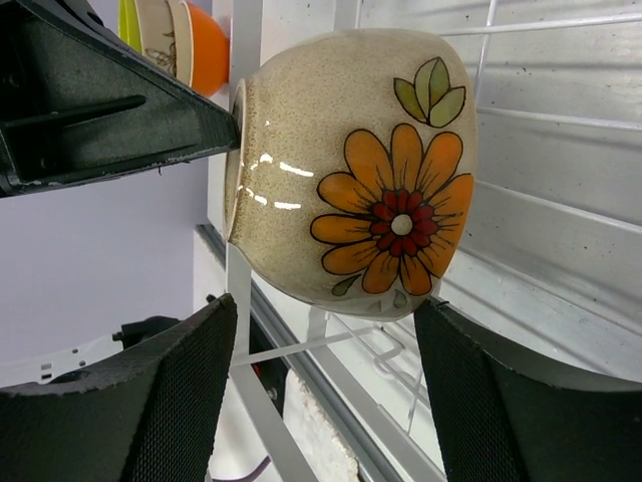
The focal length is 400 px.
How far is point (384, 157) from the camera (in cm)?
10.8
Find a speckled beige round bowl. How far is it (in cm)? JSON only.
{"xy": [351, 173], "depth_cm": 10.8}
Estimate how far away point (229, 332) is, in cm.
13.5
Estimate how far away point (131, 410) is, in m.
0.07
